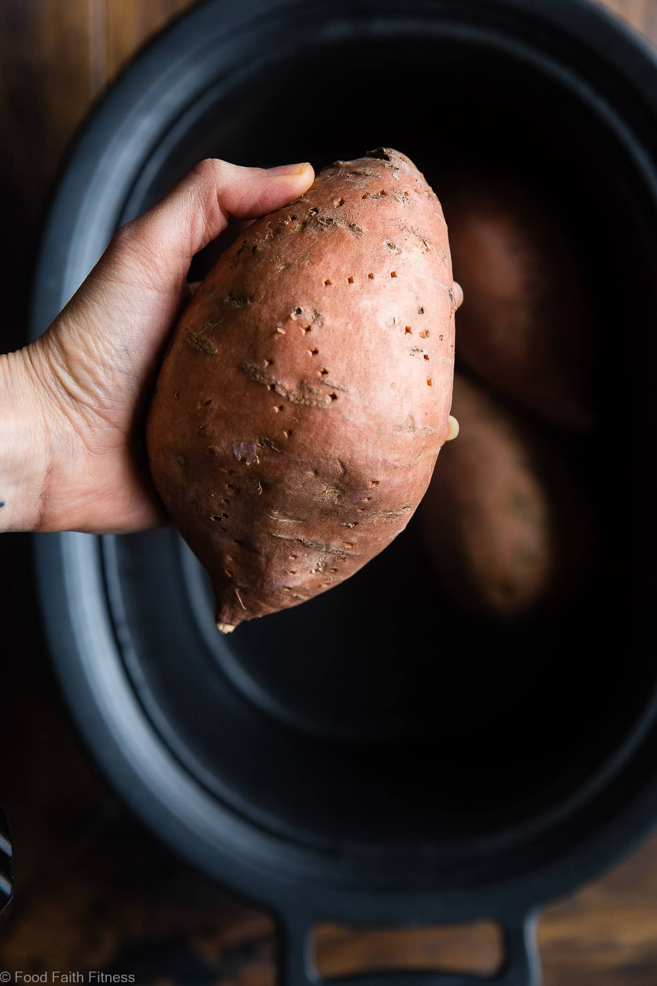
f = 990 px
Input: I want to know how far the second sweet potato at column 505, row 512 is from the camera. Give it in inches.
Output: 17.3 inches.
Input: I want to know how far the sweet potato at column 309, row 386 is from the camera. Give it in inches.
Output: 10.9 inches.
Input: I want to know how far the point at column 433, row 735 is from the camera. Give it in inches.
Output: 20.0 inches.
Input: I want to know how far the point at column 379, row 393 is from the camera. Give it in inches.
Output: 10.9 inches.
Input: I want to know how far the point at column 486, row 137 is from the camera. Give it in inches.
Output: 17.4 inches.
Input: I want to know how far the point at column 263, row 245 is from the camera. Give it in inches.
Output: 11.3 inches.
